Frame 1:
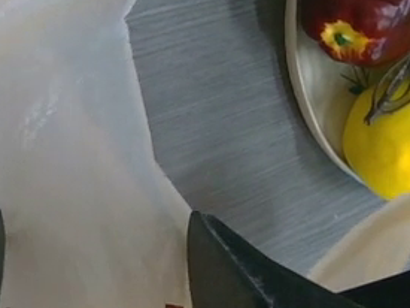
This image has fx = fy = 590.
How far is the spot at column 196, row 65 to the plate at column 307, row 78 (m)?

0.071 m

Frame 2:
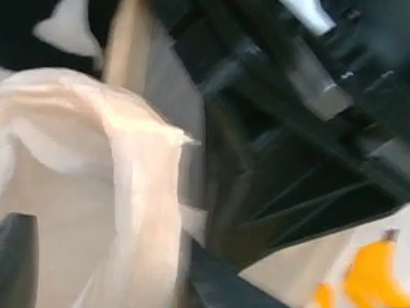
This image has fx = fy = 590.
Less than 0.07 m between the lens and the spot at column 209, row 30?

no

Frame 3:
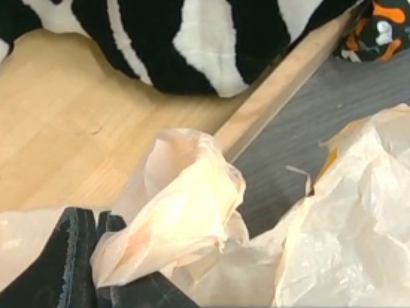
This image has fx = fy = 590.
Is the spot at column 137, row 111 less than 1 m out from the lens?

yes

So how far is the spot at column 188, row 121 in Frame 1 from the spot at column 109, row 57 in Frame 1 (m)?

0.140 m

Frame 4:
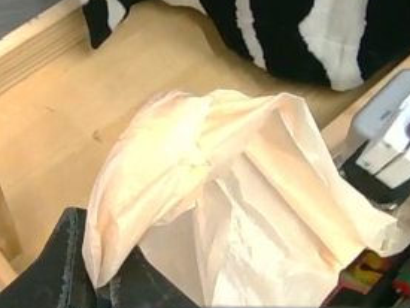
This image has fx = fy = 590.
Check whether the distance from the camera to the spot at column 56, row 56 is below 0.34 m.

no

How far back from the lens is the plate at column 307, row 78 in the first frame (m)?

0.353 m

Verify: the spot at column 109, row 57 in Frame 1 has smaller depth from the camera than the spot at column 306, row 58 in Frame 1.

yes

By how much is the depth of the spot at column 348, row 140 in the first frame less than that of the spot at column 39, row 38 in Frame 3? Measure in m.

0.164 m

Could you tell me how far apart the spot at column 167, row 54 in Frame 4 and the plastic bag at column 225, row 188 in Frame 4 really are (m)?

0.370 m

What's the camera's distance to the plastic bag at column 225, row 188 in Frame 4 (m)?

0.165 m

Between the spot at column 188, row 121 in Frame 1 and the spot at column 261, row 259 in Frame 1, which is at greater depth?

the spot at column 188, row 121 in Frame 1

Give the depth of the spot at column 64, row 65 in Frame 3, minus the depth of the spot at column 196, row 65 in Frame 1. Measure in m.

0.194 m

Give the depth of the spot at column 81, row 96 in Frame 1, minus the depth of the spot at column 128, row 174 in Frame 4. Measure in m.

0.056 m

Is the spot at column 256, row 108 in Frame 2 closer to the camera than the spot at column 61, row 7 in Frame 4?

yes

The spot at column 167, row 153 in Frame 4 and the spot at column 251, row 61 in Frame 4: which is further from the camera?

the spot at column 251, row 61 in Frame 4

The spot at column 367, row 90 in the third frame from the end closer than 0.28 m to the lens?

yes

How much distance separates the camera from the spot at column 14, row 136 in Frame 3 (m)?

0.478 m

